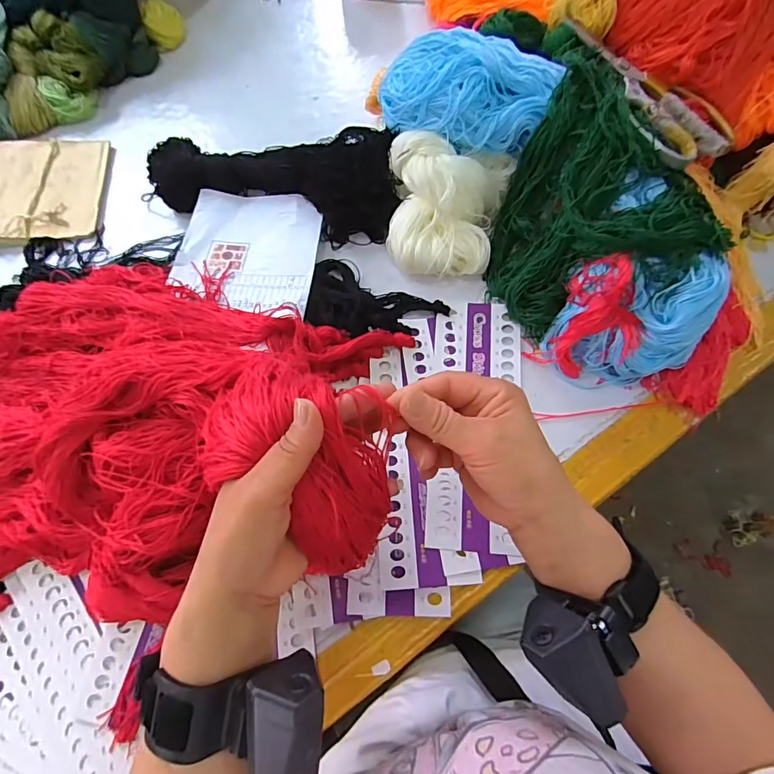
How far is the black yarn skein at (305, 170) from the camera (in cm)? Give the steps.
Edges: (157, 196), (396, 181)
Real span ~ 26.8 cm
Span in pixels = sqrt((396 - 157)**2 + (196 - 181)**2) = 239 px
Focal length ~ 450 px
Depth = focal length * real span / span in pixels = 450 * 26.8 / 239 = 50.5 cm
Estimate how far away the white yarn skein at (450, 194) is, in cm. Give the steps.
Edges: (433, 132), (433, 277)
Real span ~ 14.9 cm
Span in pixels = 277 - 132 = 145 px
Depth = focal length * real span / span in pixels = 450 * 14.9 / 145 = 46.2 cm
